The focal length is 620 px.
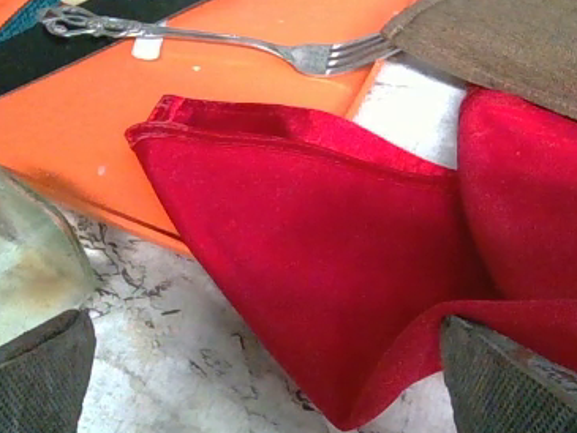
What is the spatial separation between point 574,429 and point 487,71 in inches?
9.06

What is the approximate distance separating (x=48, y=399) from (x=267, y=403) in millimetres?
112

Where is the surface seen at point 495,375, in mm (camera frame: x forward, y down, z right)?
(114, 29, 38)

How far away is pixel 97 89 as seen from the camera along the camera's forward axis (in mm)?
319

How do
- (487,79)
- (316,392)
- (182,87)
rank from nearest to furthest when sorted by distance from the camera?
(316,392) → (487,79) → (182,87)

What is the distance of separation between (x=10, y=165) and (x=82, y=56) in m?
0.077

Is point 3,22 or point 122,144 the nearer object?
point 122,144

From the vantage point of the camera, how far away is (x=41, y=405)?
0.384 feet

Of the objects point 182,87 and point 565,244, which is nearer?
point 565,244

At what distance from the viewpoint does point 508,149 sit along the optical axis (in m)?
0.262

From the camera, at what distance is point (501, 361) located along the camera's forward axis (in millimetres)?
110

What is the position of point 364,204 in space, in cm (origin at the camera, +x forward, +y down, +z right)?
(25.5, -0.5, 3.1)

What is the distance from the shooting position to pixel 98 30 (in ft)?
1.102

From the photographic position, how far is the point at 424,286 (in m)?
0.235

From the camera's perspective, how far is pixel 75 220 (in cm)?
27.3

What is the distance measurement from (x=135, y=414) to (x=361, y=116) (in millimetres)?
178

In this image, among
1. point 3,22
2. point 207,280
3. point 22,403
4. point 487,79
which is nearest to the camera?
point 22,403

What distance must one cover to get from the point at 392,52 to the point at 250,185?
0.122 m

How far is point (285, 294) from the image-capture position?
0.763 feet

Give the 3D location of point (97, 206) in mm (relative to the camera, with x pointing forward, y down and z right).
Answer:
(273, -4, -85)

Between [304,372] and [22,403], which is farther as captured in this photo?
[304,372]

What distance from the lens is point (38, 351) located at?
4.60 inches
